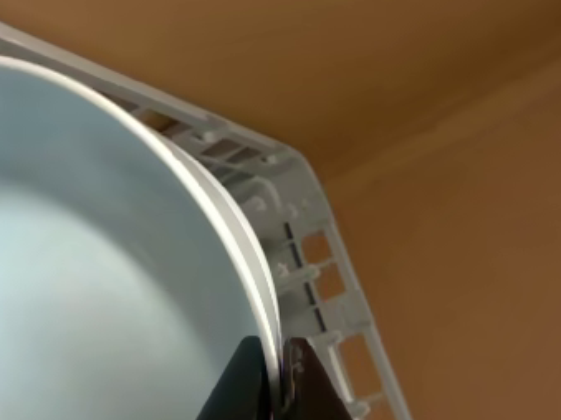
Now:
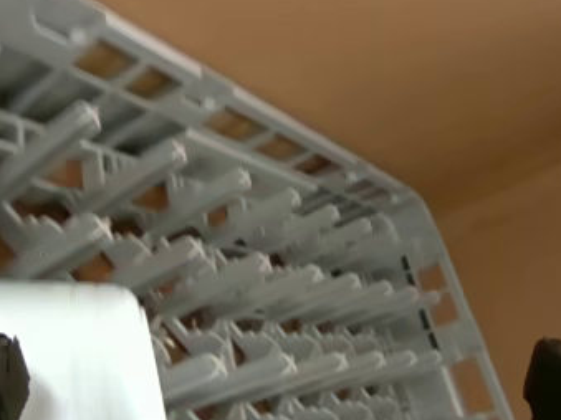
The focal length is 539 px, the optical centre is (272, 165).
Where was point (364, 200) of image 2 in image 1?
[233, 164]
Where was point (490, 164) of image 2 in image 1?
[380, 116]
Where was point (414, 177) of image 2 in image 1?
[293, 134]
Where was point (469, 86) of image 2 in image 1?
[333, 21]
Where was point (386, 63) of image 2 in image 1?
out of view
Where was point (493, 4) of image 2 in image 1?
out of view
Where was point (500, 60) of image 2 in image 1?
out of view
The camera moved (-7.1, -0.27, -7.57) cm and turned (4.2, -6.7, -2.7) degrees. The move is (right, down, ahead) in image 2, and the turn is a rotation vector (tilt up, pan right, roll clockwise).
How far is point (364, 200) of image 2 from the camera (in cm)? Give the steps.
In image 1: (233, 164)
Lens distortion: small
Corrected for the turn = (233, 164) rotated by (-4.2, 6.7, 2.7) degrees = (295, 203)
Disparity in x = 295 − 364 = -69 px
Pixels from centre = 295 − 272 = 23 px
Depth = (focal length × move right − pixels from centre × move ahead) ÷ disparity = (539 × (-7.1) − 23 × (-7.57)) ÷ (-69) = (-3826.9 − (-174.11)) ÷ (-69) = -3652.79 ÷ (-69) = 52.9 cm
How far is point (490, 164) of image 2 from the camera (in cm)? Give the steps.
In image 1: (380, 116)
Lens distortion: small
Corrected for the turn = (380, 116) rotated by (-4.2, 6.7, 2.7) degrees = (448, 162)
Disparity in x = 448 − 490 = -42 px
Pixels from centre = 448 − 272 = 176 px
Depth = (focal length × move right − pixels from centre × move ahead) ÷ disparity = (539 × (-7.1) − 176 × (-7.57)) ÷ (-42) = (-3826.9 − (-1332.32)) ÷ (-42) = -2494.58 ÷ (-42) = 59.4 cm
